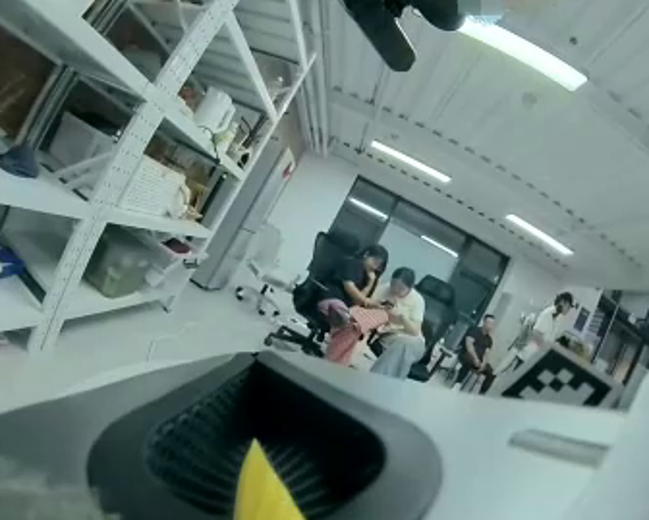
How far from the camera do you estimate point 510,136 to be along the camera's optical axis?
2.873 meters

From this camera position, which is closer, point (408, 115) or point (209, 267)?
point (209, 267)

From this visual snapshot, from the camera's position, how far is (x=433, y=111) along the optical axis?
3142 mm

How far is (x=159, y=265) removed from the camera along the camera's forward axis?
1248 mm

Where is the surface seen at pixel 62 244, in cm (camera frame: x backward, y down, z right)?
(-108.5, -2.6, -128.8)

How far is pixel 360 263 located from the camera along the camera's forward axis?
2368mm

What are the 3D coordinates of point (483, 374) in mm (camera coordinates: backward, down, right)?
(-4335, 1735, 2426)

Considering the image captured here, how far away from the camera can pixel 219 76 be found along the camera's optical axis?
1.352 metres

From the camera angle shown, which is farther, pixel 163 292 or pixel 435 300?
pixel 435 300

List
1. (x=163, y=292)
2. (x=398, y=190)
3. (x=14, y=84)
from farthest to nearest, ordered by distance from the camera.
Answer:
(x=398, y=190) → (x=163, y=292) → (x=14, y=84)

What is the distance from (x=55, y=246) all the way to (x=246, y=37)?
1.748 m

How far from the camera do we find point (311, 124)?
419.9cm

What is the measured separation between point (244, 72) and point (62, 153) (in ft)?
3.122

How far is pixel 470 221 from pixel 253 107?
4.717 m

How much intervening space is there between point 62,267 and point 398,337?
204.8cm

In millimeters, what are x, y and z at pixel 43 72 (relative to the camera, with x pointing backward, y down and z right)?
(-653, -732, -1097)

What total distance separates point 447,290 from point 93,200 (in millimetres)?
2698

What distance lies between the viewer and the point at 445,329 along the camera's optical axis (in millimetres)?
2568

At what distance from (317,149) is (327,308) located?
12.091 feet

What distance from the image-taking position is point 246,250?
9.445ft

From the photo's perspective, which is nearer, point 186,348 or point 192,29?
point 192,29

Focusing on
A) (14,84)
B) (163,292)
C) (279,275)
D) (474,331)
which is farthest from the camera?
(474,331)

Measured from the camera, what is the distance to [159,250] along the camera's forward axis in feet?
4.027
